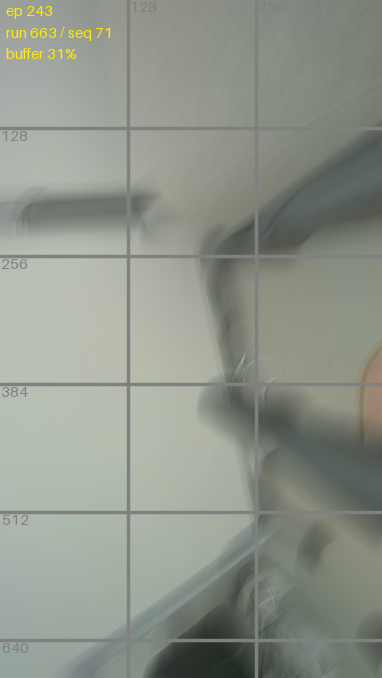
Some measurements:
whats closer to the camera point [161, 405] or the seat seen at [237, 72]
seat seen at [237, 72]

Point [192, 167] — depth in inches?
13

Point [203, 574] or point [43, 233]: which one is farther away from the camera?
point [203, 574]

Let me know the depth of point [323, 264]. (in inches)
24

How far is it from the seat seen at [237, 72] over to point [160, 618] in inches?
42

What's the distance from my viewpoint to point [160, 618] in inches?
30

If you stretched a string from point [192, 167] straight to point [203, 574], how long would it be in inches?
39

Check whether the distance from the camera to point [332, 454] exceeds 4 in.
no

